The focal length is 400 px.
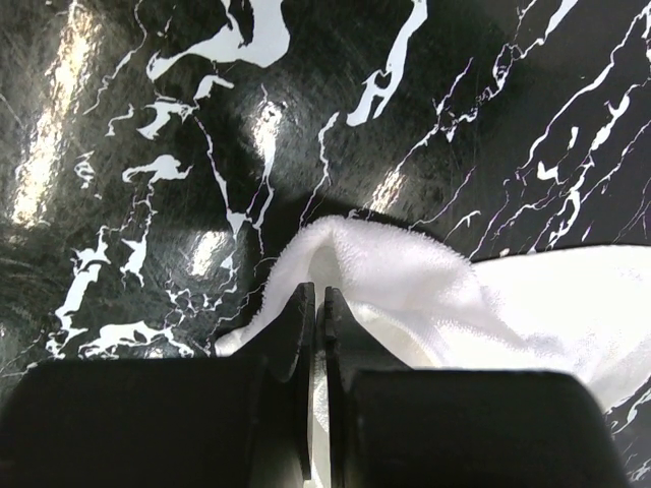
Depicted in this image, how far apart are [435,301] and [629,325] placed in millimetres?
192

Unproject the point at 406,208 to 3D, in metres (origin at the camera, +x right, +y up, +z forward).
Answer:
(0.038, 0.018, 0.188)

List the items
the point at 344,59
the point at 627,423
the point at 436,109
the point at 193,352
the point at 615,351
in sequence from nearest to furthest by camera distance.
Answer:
the point at 344,59 → the point at 436,109 → the point at 193,352 → the point at 615,351 → the point at 627,423

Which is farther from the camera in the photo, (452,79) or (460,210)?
(460,210)

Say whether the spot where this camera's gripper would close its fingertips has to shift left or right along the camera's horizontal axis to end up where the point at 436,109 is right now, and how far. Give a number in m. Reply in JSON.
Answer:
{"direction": "right", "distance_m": 0.049}

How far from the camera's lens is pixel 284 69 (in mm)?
142

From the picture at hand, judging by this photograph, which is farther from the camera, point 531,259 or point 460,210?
point 531,259

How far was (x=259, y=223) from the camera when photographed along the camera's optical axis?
0.168 metres

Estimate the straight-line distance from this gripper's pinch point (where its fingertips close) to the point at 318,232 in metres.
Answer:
0.037

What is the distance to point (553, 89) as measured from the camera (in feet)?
0.597

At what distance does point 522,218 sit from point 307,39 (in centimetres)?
14.7

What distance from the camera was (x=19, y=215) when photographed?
0.450 feet

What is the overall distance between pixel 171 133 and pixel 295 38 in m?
0.055

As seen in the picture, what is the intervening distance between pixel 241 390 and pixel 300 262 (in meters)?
0.147

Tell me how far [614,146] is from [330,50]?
0.169 meters

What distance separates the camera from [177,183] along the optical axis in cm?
14.9

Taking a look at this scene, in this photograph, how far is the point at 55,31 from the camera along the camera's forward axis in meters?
0.117

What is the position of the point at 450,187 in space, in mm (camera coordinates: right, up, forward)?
(59, 29, 189)

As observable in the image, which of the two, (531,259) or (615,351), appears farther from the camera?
(615,351)

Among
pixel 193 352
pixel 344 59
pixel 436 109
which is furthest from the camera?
pixel 193 352

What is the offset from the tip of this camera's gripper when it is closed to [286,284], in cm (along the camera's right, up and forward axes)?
(-1.7, 0.3, 3.4)

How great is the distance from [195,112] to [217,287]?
75mm

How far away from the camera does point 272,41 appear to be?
0.137 metres

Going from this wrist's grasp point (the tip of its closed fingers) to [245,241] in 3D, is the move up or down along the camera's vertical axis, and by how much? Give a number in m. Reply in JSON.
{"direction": "up", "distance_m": 0.022}

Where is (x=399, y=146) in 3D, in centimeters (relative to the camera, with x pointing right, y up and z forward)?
(3.1, 4.4, 17.1)

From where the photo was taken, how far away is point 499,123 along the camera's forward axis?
18.1 cm

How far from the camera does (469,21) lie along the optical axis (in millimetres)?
155
